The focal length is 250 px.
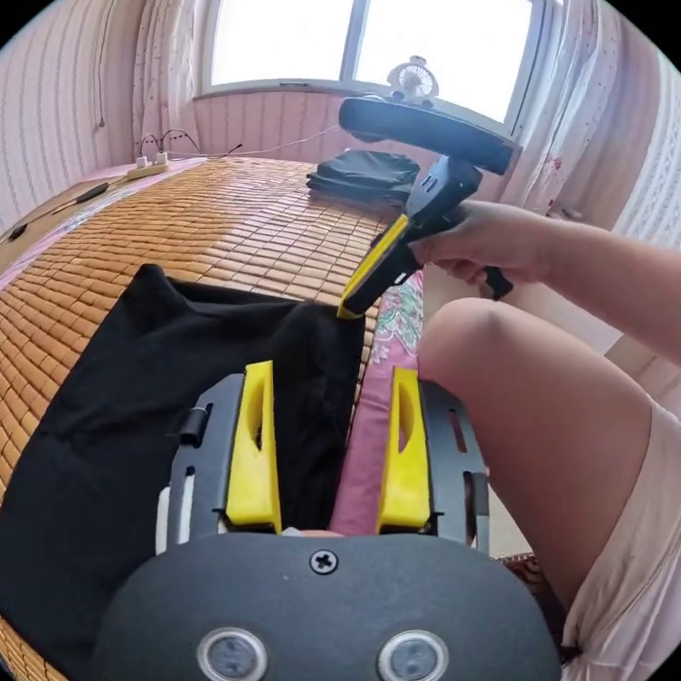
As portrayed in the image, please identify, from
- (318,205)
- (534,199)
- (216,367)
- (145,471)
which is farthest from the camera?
(534,199)

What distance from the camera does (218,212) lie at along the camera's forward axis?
1.734 ft

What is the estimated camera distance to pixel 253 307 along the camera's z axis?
0.289m

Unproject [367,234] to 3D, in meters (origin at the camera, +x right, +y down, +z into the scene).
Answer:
(0.059, -0.228, 0.527)

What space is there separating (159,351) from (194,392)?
73 millimetres

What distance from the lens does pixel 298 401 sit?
0.748ft

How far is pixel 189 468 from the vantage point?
2.60 inches

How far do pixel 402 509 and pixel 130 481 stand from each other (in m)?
0.225

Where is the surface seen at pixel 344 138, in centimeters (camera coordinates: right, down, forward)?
(2.8, -120.0, 126.1)

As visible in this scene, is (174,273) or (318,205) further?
(318,205)

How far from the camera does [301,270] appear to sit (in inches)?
15.77

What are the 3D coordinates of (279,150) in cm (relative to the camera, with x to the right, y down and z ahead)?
(-37.5, -122.2, 136.4)

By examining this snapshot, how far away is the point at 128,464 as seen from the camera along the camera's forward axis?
0.516ft

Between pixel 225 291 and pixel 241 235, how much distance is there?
8.32 inches

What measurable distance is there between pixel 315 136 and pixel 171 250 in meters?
1.393

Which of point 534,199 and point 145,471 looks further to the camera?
point 534,199

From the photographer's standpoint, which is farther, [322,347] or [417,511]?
[322,347]

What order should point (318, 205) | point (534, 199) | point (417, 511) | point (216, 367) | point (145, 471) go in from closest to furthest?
1. point (417, 511)
2. point (145, 471)
3. point (216, 367)
4. point (318, 205)
5. point (534, 199)

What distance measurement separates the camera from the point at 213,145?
4.432ft

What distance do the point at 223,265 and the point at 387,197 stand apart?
427mm

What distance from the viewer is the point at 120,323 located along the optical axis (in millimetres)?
249

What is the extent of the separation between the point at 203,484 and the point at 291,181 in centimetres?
88.3

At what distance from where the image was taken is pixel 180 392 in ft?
0.695
